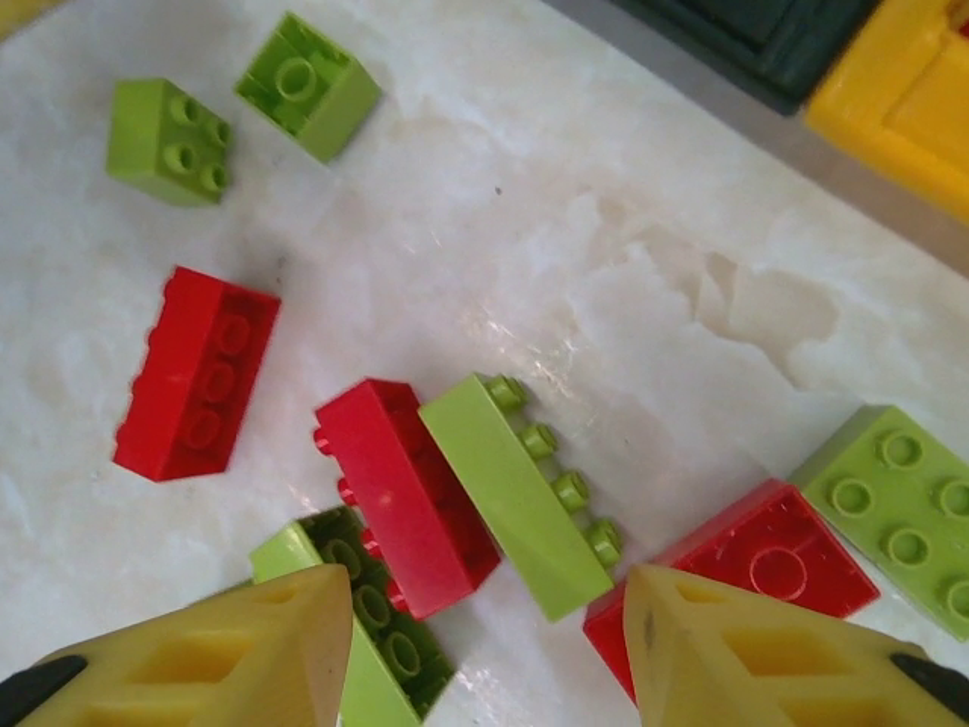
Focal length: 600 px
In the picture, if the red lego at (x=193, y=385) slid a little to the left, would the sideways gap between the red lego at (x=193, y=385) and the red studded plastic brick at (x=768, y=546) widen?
yes

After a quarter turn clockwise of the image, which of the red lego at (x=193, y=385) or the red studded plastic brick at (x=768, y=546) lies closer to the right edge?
the red lego

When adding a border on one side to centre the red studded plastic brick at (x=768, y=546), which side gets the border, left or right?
right

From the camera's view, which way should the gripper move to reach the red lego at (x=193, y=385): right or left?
left

